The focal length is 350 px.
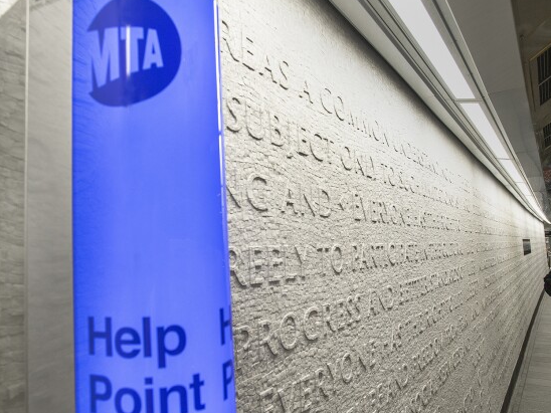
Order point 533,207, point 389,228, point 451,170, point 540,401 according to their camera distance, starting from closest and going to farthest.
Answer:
point 389,228, point 451,170, point 540,401, point 533,207

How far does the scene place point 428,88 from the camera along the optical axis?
208cm

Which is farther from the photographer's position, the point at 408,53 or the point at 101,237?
the point at 408,53

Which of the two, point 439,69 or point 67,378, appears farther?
point 439,69

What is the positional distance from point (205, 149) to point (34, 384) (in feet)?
1.11

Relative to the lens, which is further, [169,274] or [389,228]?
[389,228]

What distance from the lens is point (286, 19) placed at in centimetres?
109

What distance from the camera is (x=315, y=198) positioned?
44.3 inches

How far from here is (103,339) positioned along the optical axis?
0.36 metres

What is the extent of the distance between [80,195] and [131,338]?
169 mm

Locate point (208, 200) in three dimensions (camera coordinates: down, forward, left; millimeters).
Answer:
(-7, 427, 82)

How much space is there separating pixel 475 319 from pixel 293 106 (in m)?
2.79

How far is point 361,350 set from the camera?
129 cm

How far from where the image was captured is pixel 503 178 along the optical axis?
5530 millimetres

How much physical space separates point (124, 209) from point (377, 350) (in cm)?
129

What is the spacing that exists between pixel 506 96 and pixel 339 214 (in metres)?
1.76

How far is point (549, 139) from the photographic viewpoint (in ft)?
11.5

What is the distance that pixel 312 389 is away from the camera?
101 cm

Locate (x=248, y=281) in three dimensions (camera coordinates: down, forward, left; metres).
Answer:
(0.18, 0.84, 0.06)

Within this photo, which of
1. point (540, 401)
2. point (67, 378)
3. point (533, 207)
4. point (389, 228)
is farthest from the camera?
point (533, 207)

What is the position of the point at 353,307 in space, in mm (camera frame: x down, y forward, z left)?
(362, 1265, -274)

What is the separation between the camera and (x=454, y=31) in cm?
158

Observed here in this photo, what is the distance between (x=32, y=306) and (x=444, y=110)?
2.59 metres
